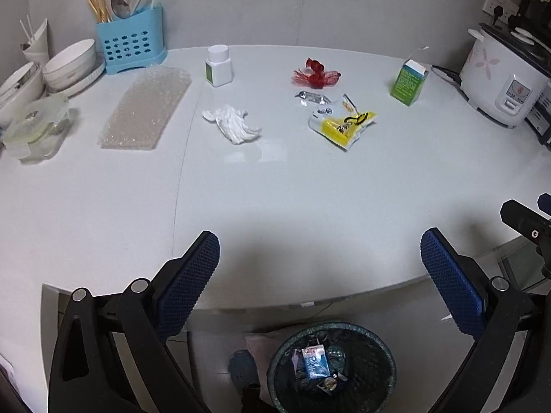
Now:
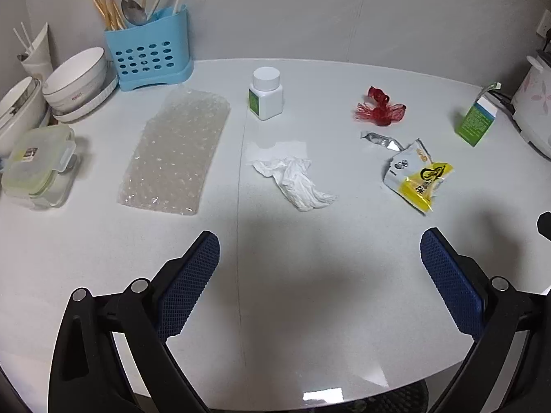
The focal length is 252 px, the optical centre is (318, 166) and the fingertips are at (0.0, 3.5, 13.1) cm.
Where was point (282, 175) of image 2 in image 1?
[221, 117]
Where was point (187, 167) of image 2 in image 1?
[153, 117]
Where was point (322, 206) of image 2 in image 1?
[250, 138]
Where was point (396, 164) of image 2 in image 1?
[319, 110]
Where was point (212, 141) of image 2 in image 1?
[174, 99]
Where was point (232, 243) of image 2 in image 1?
[177, 168]
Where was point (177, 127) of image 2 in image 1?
[149, 91]
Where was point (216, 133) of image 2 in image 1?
[178, 95]
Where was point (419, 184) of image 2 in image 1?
[339, 125]
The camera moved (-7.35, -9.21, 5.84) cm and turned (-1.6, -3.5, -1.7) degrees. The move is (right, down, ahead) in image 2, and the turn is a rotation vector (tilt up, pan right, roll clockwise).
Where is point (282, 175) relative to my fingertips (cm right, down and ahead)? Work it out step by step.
In image 1: (221, 117)
Lens distortion: small
Without the rotation = (221, 117) rotated by (1.6, 3.5, 1.7) degrees = (239, 108)
Disparity in y = 108 − 175 = -67 px
Pixels from centre = 108 − 166 = -58 px
Depth = (focal length × move down − pixels from centre × move ahead) / disparity = (252 × (-9.21) − (-58) × 5.84) / (-67) = (-2320.92 − (-338.72)) / (-67) = -1982.2 / (-67) = 29.6 cm
Right of the camera = (x − centre x) × depth / focal length = (282 − 318) × 29.6 / 252 = -4.2 cm
Down from the camera = (y − centre y) × depth / focal length = (175 − 166) × 29.6 / 252 = 1.1 cm
Offset = (right, down, depth) − fingertips = (-4.2, 1.1, 29.6) − (0.0, 3.5, 13.1) = (-4.2, -2.4, 16.5) cm
Between the fingers? no
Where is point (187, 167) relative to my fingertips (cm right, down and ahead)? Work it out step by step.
In image 1: (153, 117)
Lens distortion: too large to triangulate
Depth by eye ≈ 27.9 cm
Right of the camera ≈ -16.1 cm
Down from the camera ≈ 0.1 cm
Offset = (right, down, depth) − fingertips = (-16.1, 0.1, 27.9) − (0.0, 3.5, 13.1) = (-16.1, -3.4, 14.8) cm
Between the fingers? no
